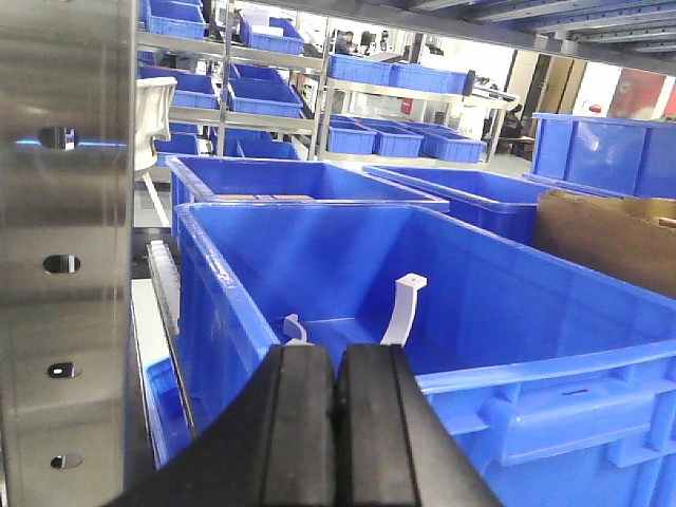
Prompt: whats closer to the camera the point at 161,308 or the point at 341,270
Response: the point at 161,308

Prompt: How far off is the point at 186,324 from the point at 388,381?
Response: It comes to 0.417 m.

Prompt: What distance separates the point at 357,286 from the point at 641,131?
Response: Straight line: 0.749 m.

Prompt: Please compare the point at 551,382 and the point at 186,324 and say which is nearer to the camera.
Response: The point at 551,382 is closest.

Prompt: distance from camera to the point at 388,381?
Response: The point at 388,381 sits about 0.096 m away.

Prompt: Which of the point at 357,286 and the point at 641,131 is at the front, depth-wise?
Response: The nearer one is the point at 357,286.

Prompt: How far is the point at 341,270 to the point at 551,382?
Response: About 0.438 m, straight-line.

